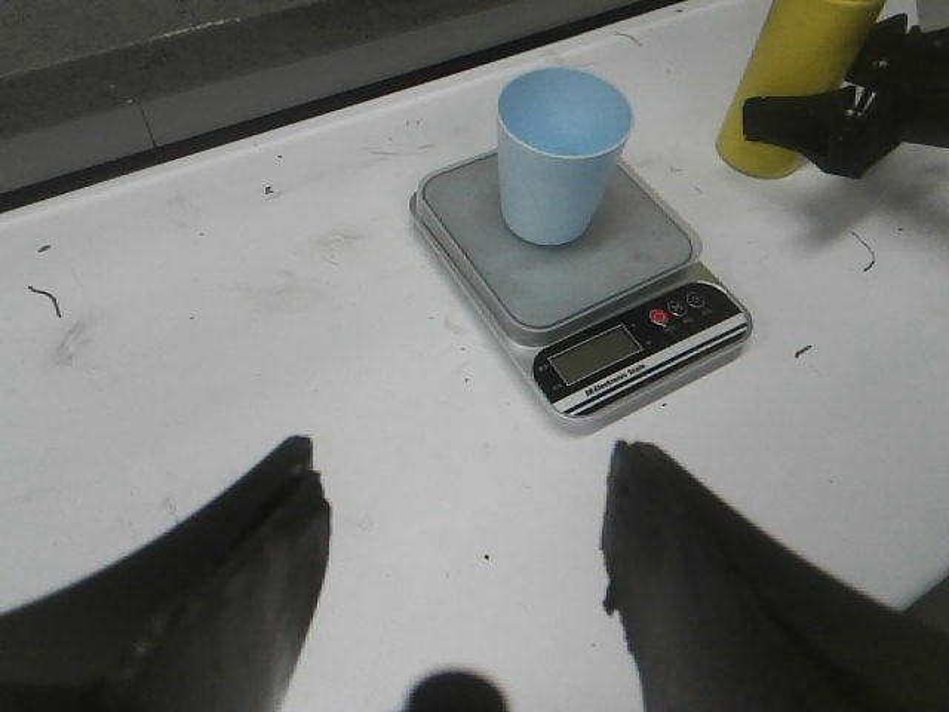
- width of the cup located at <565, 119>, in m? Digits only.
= 0.065
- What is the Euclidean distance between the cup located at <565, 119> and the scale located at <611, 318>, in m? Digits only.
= 0.122
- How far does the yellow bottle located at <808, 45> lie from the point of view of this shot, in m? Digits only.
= 0.456
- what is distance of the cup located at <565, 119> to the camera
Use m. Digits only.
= 0.435
